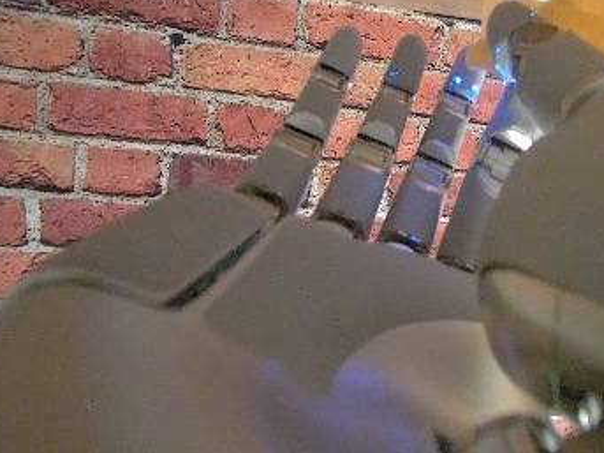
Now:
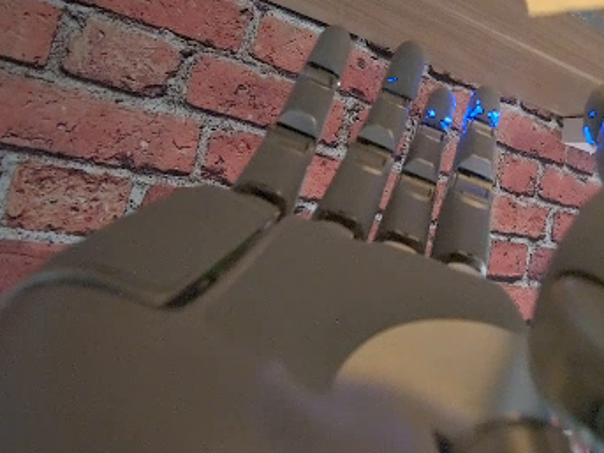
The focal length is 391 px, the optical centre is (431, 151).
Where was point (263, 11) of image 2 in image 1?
[450, 25]
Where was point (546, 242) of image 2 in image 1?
out of view
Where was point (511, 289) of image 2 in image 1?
out of view
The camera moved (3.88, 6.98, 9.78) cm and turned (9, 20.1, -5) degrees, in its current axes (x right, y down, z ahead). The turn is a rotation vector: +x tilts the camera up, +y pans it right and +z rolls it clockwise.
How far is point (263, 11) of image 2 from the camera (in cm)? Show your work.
Same point in image 1: (450, 25)
Lens distortion: small, but non-square pixels can throw off triangulation
Estimated depth ≈ 46.8 cm
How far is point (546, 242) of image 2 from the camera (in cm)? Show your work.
Same point in image 1: out of view, so can't triangulate
Estimated depth ≈ 73.9 cm
